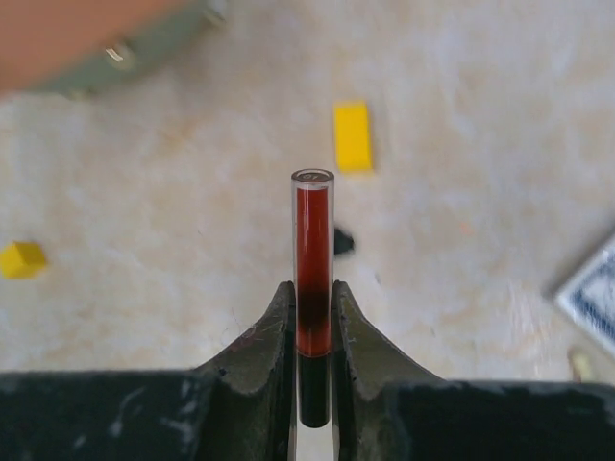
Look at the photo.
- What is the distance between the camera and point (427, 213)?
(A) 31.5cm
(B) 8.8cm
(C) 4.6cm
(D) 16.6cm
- A
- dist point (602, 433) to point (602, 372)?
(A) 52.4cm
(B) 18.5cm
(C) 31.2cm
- C
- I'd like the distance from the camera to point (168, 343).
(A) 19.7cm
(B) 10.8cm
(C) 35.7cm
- C
